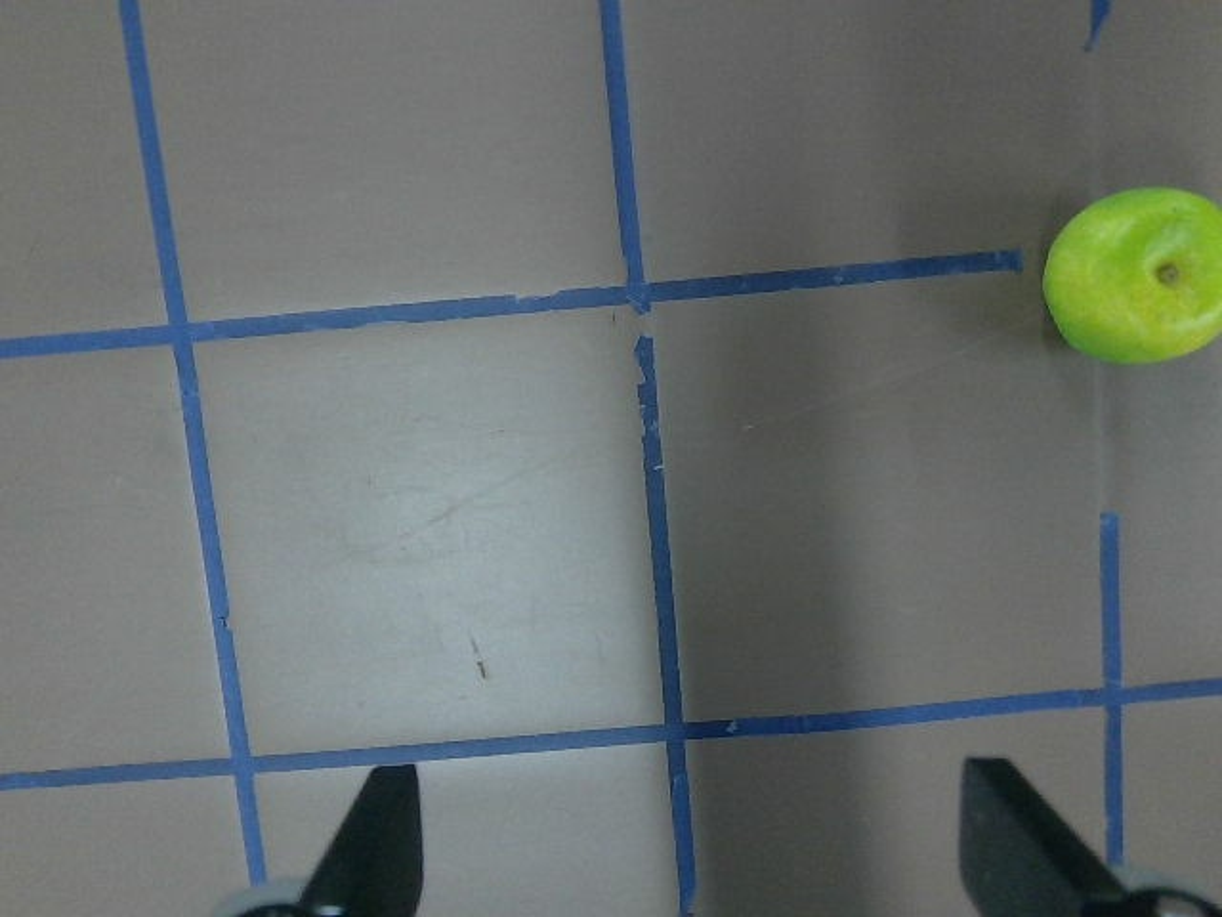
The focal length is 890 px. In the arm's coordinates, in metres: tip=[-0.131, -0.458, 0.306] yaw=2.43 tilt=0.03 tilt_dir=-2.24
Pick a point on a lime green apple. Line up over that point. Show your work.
Lime green apple: pixel (1135, 262)
Spot straight below the gripper: (645, 520)
Error right in the image ≈ 0.215 m
Error up in the image ≈ 0.121 m
Image right, in the arm's axes = (cos(yaw), sin(yaw)) = (cos(2.43), sin(2.43)) = (-0.757, 0.653)
Image up, in the arm's axes = (-sin(yaw), cos(yaw)) = (-0.653, -0.757)
Move = error right · image right + error up · image up = 0.215 · (-0.757, 0.653) + 0.121 · (-0.653, -0.757) = (-0.242, 0.049) m
New position = tip + move = (-0.131, -0.458) + (-0.242, 0.049) = (-0.373, -0.409) m
Distance to move = √((-0.242)² + 0.049²) = 0.247 m
Lined up already (within 0.02 m)? 0.247 ≥ 0.02, so no
